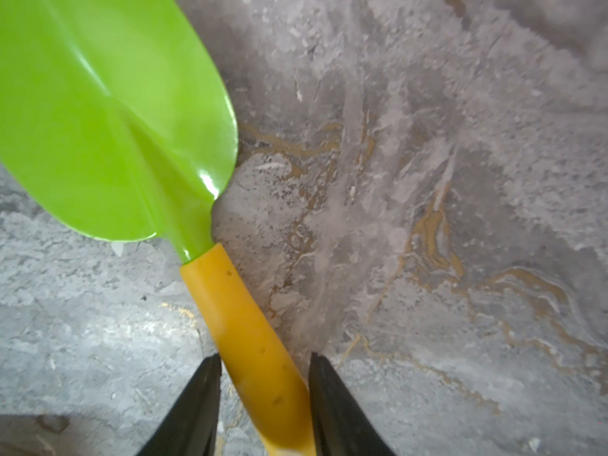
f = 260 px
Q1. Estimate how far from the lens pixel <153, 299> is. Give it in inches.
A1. Roughly 3.9 in from the viewpoint.

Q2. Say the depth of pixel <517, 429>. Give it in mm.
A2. 133 mm or so.

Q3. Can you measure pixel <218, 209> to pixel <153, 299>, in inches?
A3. Straight line: 1.8 in.

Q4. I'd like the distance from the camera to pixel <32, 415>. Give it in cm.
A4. Approximately 10.0 cm.

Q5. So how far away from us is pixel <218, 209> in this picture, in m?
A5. I'd say 0.095 m.

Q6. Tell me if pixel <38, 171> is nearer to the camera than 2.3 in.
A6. Nope.

